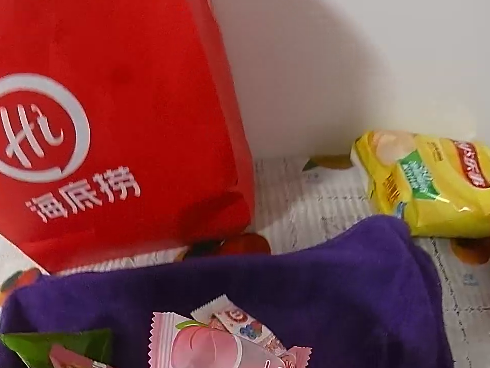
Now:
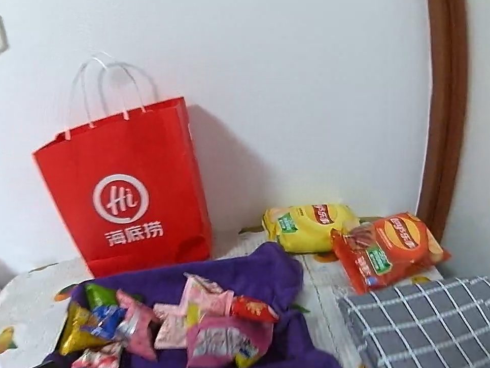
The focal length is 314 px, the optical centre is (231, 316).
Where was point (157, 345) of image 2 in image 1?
out of view
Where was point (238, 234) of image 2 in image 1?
[303, 170]
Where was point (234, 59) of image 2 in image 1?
out of view
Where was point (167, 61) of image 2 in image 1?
out of view
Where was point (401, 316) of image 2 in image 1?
out of view
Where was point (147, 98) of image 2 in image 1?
out of view
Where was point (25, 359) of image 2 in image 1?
out of view
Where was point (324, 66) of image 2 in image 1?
out of view
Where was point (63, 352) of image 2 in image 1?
out of view
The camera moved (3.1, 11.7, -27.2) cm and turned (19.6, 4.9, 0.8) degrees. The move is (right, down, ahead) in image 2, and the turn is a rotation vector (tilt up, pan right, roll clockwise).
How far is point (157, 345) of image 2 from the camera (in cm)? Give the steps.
Same point in image 1: out of view, so can't triangulate
Depth ≈ 38.1 cm
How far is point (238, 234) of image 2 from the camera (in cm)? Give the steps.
Same point in image 1: (303, 170)
Lens distortion: too large to triangulate
Depth ≈ 59.1 cm
